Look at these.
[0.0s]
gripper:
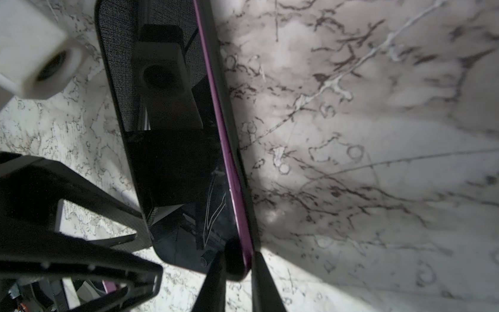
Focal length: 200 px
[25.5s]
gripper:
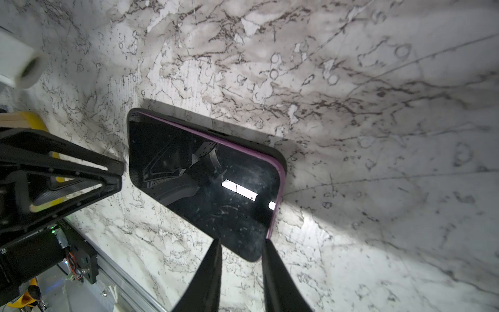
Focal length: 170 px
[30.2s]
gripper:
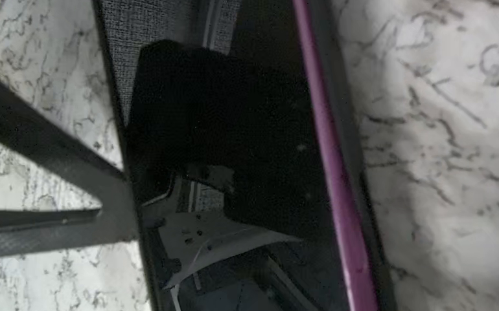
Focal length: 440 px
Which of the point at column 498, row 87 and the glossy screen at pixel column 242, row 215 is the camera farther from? The glossy screen at pixel column 242, row 215
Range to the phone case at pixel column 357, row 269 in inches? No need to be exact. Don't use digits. Three inches
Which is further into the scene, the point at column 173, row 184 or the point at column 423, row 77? The point at column 173, row 184
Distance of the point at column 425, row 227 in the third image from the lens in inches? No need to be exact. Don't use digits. Three inches
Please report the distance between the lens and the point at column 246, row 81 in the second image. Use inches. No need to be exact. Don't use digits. Five inches
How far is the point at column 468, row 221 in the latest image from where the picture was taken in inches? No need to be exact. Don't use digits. Three inches
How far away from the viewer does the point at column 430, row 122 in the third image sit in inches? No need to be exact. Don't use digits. Three inches
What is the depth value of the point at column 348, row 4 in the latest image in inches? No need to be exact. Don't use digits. Four inches
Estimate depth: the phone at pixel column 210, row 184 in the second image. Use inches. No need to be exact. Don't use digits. Five inches
